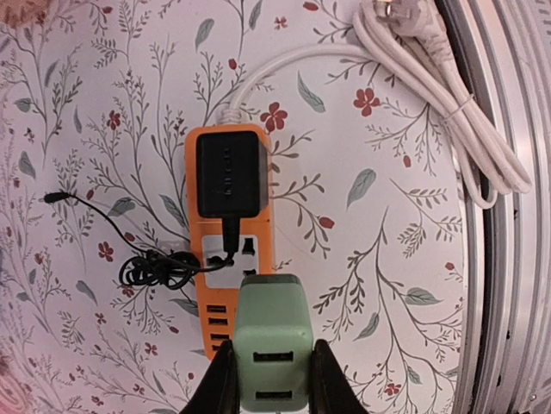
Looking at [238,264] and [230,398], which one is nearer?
[230,398]

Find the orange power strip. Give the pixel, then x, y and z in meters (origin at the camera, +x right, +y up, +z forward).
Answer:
(194,234), at (-0.048, -0.019, 0.171)

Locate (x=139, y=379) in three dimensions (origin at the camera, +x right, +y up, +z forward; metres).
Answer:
(-0.128, -0.170, 0.227)

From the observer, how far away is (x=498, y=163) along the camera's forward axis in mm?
150

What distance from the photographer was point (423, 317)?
19.9cm

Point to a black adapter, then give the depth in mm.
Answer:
[231, 174], 115 mm

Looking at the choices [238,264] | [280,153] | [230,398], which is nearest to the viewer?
[230,398]

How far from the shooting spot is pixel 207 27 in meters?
0.183

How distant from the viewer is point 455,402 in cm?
21.3

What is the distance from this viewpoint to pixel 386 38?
15.3 centimetres

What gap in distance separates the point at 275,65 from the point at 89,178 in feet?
0.551

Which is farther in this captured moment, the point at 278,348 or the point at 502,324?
the point at 502,324

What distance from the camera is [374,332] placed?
203mm

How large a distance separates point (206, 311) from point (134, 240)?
81 millimetres

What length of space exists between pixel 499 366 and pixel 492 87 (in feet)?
0.853

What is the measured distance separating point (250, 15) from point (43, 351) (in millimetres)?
398

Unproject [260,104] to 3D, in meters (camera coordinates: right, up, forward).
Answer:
(-0.009, 0.065, 0.188)

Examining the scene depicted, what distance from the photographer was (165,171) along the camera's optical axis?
199mm

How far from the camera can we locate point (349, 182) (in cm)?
19.1

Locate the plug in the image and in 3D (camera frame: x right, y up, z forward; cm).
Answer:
(274, 345), at (0.0, -4.3, 8.2)
